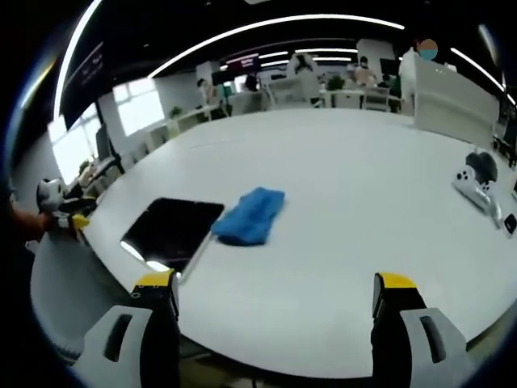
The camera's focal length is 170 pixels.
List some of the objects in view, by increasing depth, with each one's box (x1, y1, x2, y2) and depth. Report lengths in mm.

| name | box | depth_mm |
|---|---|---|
| blue cloth | [212, 187, 285, 246] | 233 |
| black tablet | [121, 198, 224, 272] | 264 |
| office chair | [266, 78, 311, 110] | 1599 |
| office chair | [363, 87, 389, 112] | 2076 |
| office chair | [228, 91, 263, 116] | 2082 |
| office chair | [334, 93, 360, 109] | 2296 |
| green potted plant | [326, 75, 345, 108] | 2463 |
| green potted plant | [169, 106, 183, 119] | 3599 |
| office chair | [131, 142, 150, 164] | 3774 |
| office chair | [145, 125, 170, 152] | 3783 |

